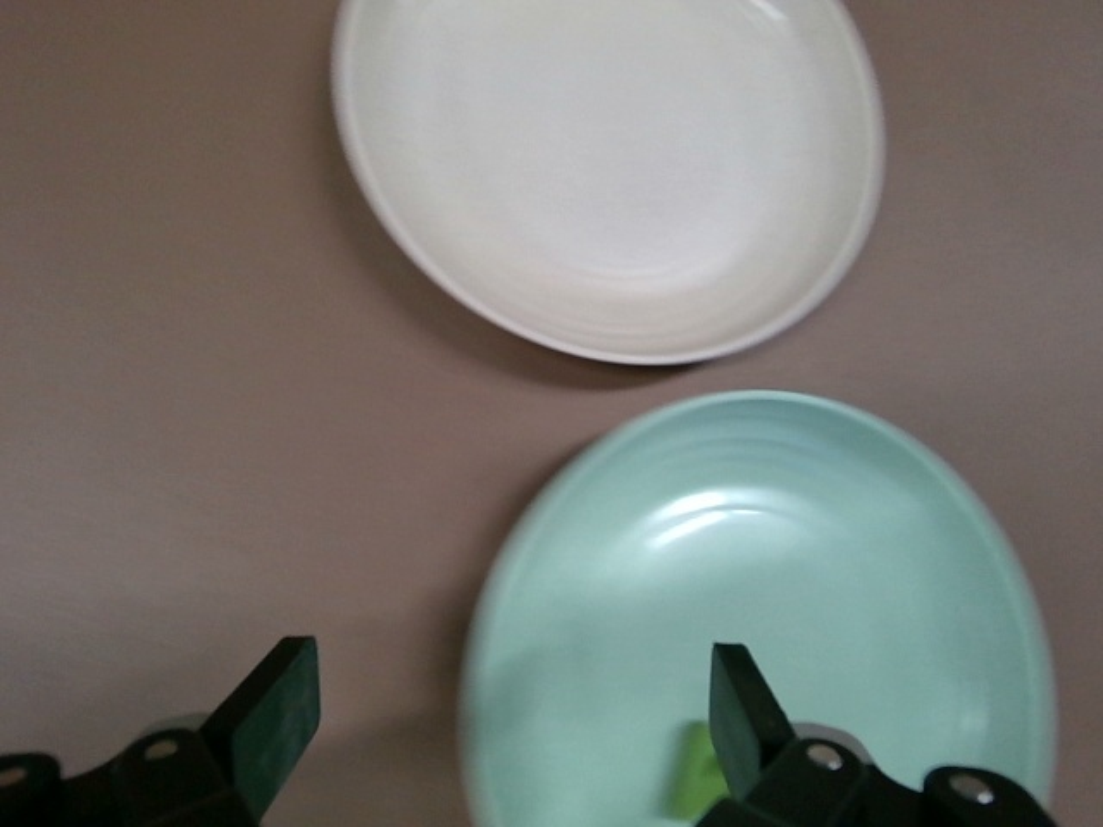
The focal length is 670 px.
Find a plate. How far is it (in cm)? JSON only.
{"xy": [638, 181], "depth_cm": 25.6}
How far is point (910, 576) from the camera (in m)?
0.245
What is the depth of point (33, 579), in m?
0.201
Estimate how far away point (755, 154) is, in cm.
26.6
